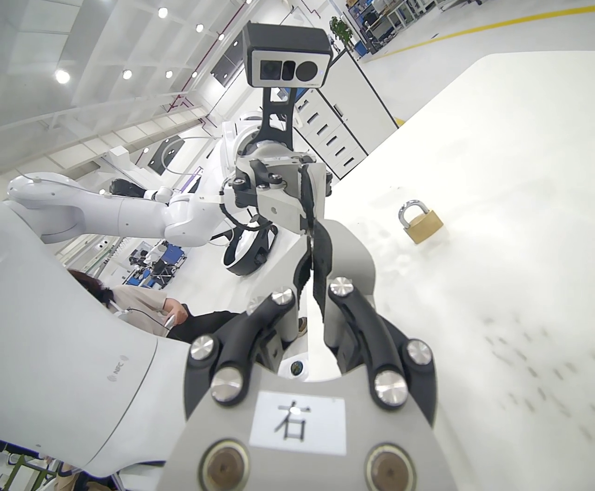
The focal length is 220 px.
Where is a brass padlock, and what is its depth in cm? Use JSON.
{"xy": [421, 225], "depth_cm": 29.5}
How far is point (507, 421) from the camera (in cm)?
14.5
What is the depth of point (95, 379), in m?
0.270
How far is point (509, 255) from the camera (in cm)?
21.5
